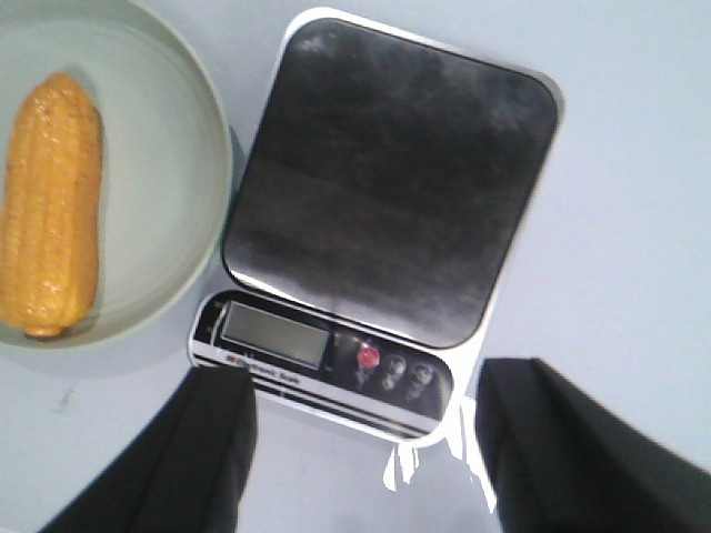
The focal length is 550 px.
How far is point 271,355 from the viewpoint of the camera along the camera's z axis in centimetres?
28.8

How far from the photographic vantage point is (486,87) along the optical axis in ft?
0.856

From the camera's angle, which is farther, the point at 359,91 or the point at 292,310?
the point at 292,310

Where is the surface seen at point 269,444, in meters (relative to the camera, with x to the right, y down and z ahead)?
(-0.048, 0.110, 0.316)

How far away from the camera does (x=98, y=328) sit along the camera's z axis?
0.979 ft

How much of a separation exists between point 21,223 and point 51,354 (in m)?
0.089

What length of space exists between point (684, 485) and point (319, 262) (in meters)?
0.208

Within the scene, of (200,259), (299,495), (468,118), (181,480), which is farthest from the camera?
(299,495)

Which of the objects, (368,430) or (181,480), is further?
(368,430)

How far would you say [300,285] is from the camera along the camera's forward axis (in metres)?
0.271

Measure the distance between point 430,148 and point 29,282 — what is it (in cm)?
20.8

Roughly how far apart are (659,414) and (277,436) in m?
0.213

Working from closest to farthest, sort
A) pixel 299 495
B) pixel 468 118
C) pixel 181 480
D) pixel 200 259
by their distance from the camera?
pixel 181 480
pixel 468 118
pixel 200 259
pixel 299 495

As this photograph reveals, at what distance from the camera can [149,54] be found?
29.7 centimetres

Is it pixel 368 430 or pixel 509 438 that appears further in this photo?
pixel 368 430

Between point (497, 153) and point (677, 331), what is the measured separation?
14.5cm

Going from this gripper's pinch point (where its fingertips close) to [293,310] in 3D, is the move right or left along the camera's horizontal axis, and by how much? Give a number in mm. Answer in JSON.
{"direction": "left", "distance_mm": 33}

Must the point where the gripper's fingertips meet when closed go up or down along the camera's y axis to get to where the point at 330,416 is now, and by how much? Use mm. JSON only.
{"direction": "down", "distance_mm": 54}

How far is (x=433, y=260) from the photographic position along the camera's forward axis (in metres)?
0.267

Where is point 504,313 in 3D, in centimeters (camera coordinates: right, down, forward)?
(8.5, 3.3, 30.5)

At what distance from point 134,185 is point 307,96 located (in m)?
0.113

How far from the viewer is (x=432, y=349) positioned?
0.898 feet

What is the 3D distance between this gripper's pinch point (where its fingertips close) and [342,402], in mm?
178

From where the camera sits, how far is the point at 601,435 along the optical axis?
0.277 ft

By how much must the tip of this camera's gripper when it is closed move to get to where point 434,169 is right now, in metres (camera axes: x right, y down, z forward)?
(0.037, -0.073, 0.148)

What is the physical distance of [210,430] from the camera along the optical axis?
0.308ft

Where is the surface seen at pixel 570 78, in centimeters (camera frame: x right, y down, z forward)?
(11.7, -9.4, 29.7)
